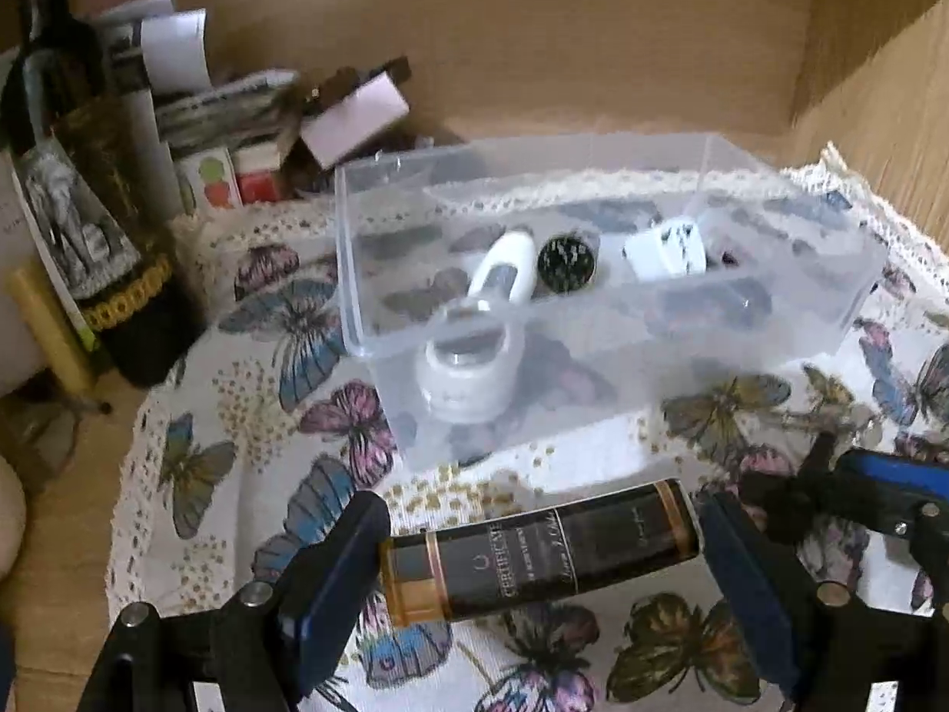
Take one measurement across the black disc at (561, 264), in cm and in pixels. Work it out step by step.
True size ≈ 3.3 cm
Edge pixels: (537, 264), (596, 264)
Size in pixels = 596 - 537 = 59 px
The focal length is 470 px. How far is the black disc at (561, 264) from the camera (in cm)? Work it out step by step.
Depth = focal length * true size / size in pixels = 470 * 3.3 / 59 = 26.3 cm
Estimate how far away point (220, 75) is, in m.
0.221
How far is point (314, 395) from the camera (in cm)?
20.1
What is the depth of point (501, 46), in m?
0.321
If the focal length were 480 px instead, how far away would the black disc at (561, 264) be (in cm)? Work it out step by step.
Depth = focal length * true size / size in pixels = 480 * 3.3 / 59 = 26.8 cm
